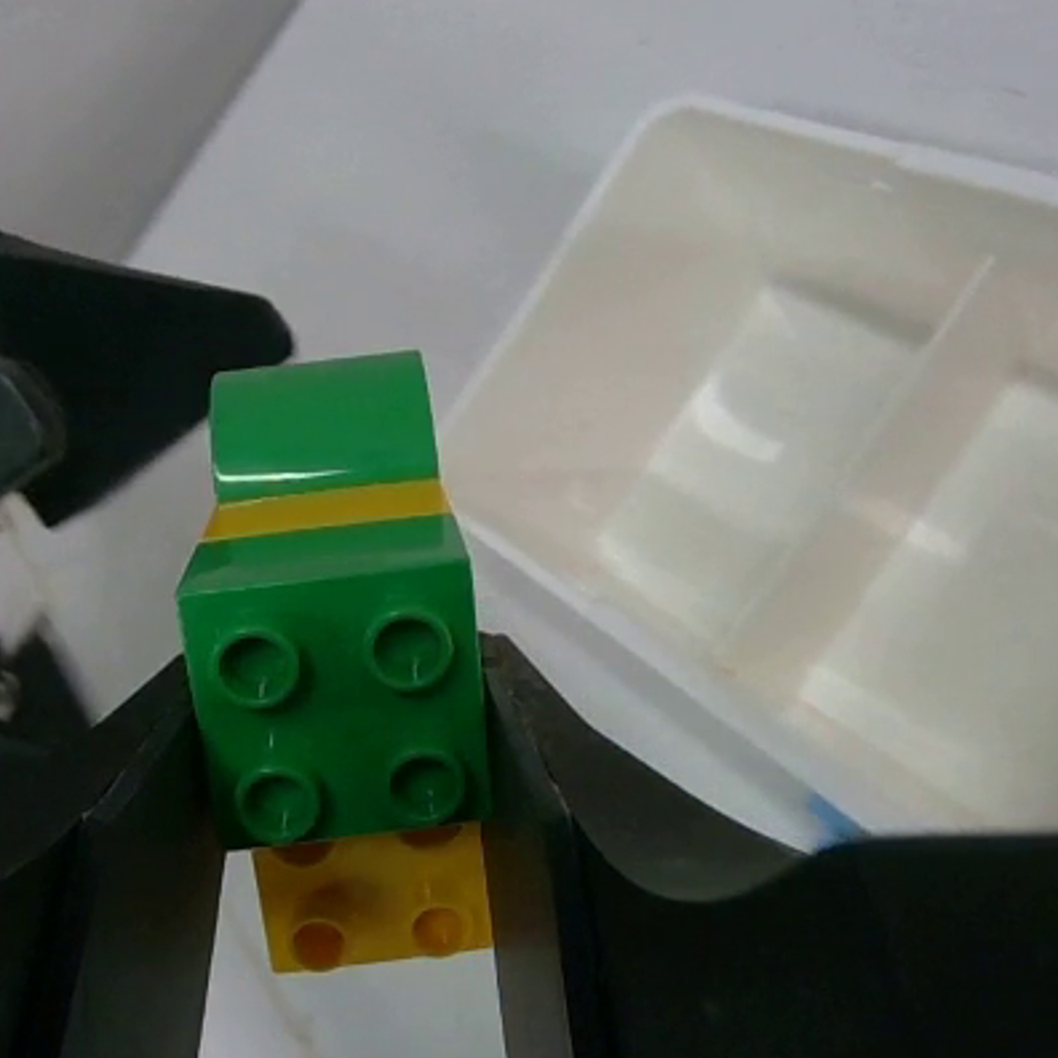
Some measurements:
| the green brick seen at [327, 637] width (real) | 3.1 cm |
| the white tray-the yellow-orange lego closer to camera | the yellow-orange lego |
